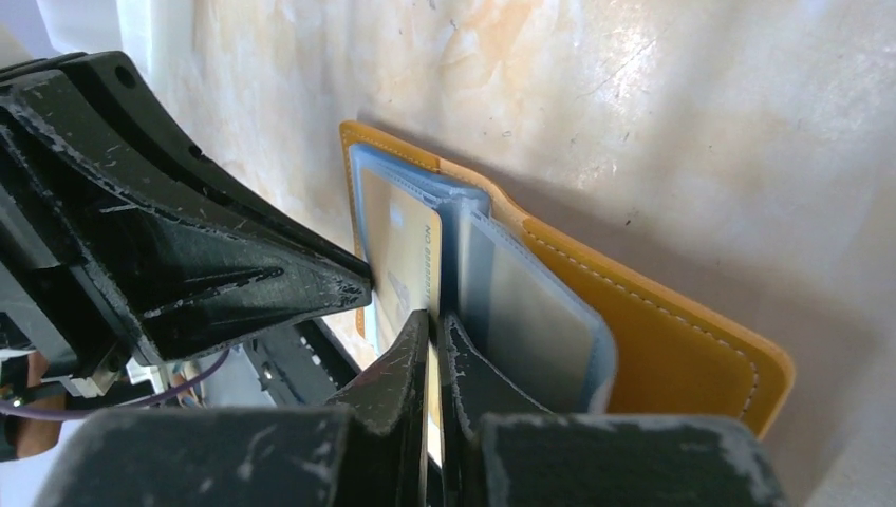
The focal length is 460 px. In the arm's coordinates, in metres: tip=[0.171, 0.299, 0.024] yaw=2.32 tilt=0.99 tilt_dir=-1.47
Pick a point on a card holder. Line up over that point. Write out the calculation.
Card holder: pixel (701, 367)
Going straight down, the gripper lands at: (463, 309)
Error right in the picture ≈ 0.077 m
Error up in the picture ≈ 0.017 m (measured parallel to the ground, though from here the point appears below the landing spot)
Picture right, in the arm's axes = (cos(yaw), sin(yaw)) = (cos(2.32), sin(2.32)) = (-0.681, 0.732)
Picture up, in the arm's axes = (-sin(yaw), cos(yaw)) = (-0.732, -0.681)
Move = error right × picture right + error up × picture up = 0.077 × (-0.681, 0.732) + 0.017 × (-0.732, -0.681) = (-0.065, 0.045) m
Goal = tip + move = (0.171, 0.299) + (-0.065, 0.045) = (0.106, 0.344) m
Length of the move = √((-0.065)² + 0.045²) = 0.079 m
Lined up already (within 0.02 m)? 0.079 ≥ 0.02, so no
